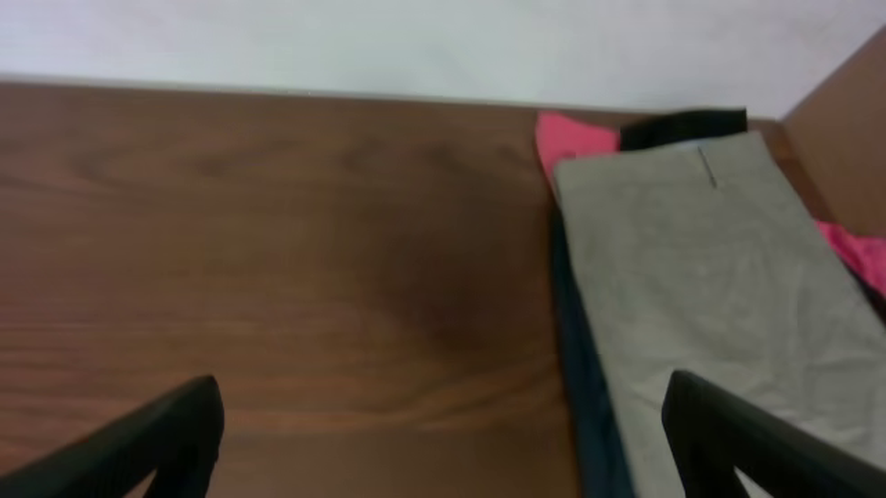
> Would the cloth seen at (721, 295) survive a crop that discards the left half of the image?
yes
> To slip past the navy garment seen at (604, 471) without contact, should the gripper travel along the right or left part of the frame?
left
